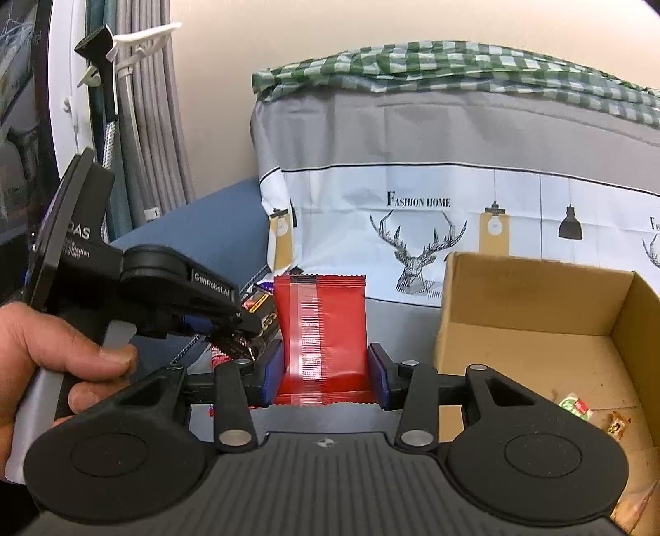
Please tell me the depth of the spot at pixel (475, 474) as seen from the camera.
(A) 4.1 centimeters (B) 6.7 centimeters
(A) 4.1 centimeters
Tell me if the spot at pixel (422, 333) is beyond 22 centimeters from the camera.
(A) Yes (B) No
(A) Yes
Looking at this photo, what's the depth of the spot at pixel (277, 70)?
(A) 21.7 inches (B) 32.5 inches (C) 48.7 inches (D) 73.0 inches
(A) 21.7 inches
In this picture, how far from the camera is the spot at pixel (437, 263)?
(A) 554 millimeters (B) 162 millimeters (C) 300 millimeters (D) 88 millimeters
(A) 554 millimeters
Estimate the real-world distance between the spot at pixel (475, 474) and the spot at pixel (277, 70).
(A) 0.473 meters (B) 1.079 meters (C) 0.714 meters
(C) 0.714 meters
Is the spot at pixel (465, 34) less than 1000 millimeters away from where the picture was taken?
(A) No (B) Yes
(B) Yes
